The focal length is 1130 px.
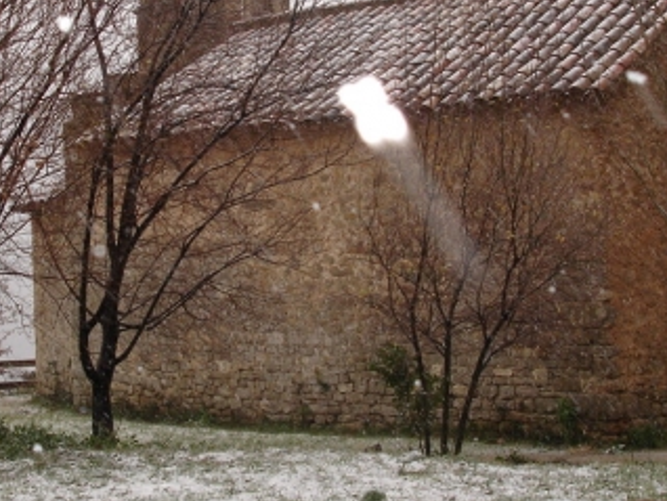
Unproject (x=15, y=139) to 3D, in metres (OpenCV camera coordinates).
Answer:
(-2.96, -1.04, 10.37)

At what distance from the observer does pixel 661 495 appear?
7.72m

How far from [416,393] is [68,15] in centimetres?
581

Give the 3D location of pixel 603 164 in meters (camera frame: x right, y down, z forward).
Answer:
(3.19, -1.03, 13.73)

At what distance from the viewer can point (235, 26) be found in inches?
487

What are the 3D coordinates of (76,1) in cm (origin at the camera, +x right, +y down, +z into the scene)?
(-246, -239, 1070)

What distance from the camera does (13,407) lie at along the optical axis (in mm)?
20118

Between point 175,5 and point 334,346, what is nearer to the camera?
point 175,5

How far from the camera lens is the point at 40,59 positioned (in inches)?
410

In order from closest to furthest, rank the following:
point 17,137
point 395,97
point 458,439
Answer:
point 17,137, point 458,439, point 395,97

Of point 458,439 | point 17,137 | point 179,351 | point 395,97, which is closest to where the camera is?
point 17,137

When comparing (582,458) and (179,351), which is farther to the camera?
(179,351)

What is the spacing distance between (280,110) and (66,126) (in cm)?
289

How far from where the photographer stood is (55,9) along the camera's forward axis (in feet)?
34.3

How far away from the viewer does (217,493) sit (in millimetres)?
7840

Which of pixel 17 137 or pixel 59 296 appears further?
pixel 59 296

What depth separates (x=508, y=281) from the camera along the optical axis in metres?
12.3

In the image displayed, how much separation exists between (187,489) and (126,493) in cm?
46

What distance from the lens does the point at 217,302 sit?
1533 cm

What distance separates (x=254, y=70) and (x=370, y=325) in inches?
187

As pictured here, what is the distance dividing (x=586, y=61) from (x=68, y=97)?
6452 millimetres

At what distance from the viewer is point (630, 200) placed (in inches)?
554

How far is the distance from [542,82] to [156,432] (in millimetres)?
6838
